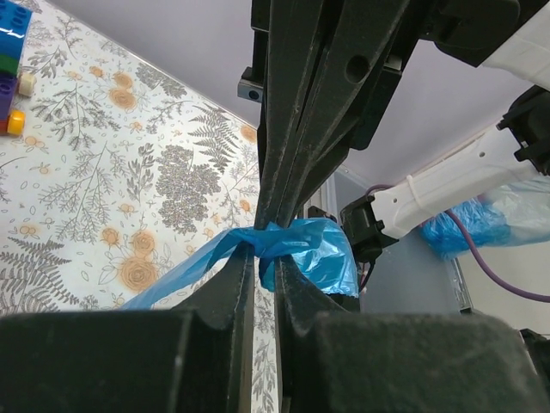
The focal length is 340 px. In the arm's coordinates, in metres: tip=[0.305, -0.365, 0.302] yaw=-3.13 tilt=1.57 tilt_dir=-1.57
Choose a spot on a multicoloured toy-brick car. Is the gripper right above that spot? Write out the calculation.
Multicoloured toy-brick car: at (14, 16)
Where the gripper would land: (265, 250)
Gap right in the picture ≈ -0.193 m
Gap up in the picture ≈ 0.251 m
Picture right, in the arm's axes = (cos(yaw), sin(yaw)) = (cos(-3.13), sin(-3.13)) = (-1.000, -0.012)
Picture up, in the arm's axes = (-sin(yaw), cos(yaw)) = (0.012, -1.000)
Move = gap right × picture right + gap up × picture up = -0.193 × (-1.000, -0.012) + 0.251 × (0.012, -1.000) = (0.196, -0.249) m
Goal = tip + move = (0.305, -0.365) + (0.196, -0.249) = (0.501, -0.614) m
Length of the move = √(0.196² + (-0.249)²) = 0.317 m
Lined up (within 0.02 m)? 0.317 ≥ 0.02, so no
